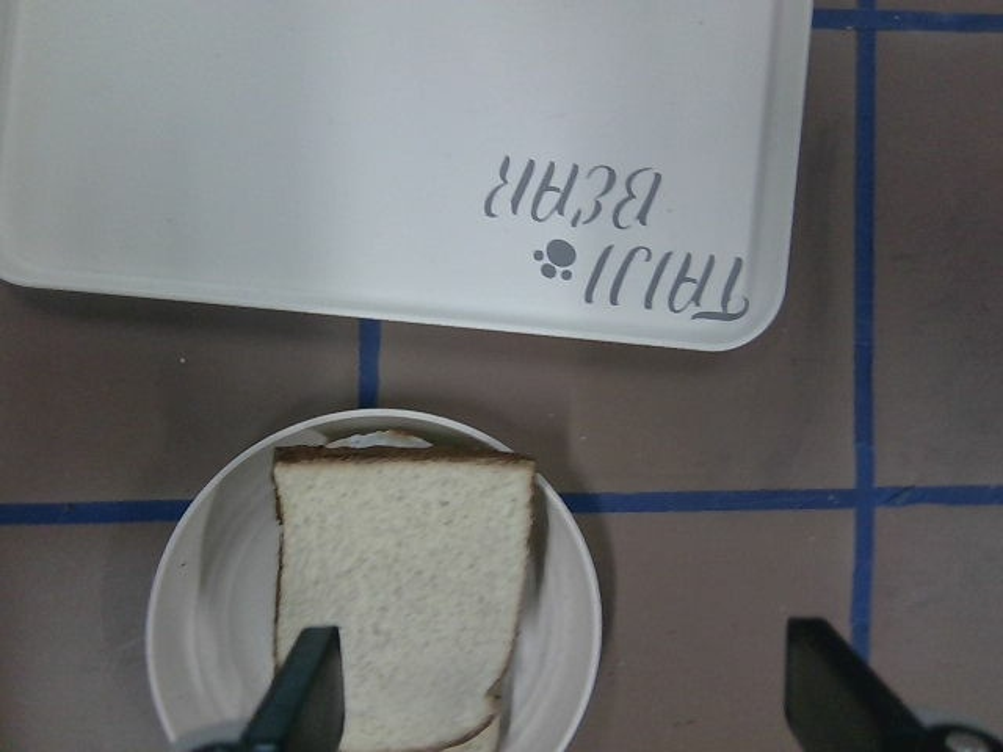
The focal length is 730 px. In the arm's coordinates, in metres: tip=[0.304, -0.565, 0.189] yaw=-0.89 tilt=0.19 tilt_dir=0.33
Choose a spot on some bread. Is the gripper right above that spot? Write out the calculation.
Bread: at (405, 541)
Going straight down, the gripper lands at: (512, 536)
Gap right in the image ~ -0.045 m
Gap up in the image ~ 0.000 m
Image right, in the arm's axes = (cos(yaw), sin(yaw)) = (cos(-0.89), sin(-0.89)) = (0.629, -0.777)
Image up, in the arm's axes = (-sin(yaw), cos(yaw)) = (0.777, 0.629)
Move = gap right * image right + gap up * image up = -0.045 * (0.629, -0.777) + 0.000 * (0.777, 0.629) = (-0.028, 0.035) m
Target = tip + move = (0.304, -0.565) + (-0.028, 0.035) = (0.276, -0.530) m
Distance to move = sqrt((-0.028)**2 + 0.035**2) = 0.045 m
Lined up (within 0.02 m)? 0.045 >= 0.02, so no
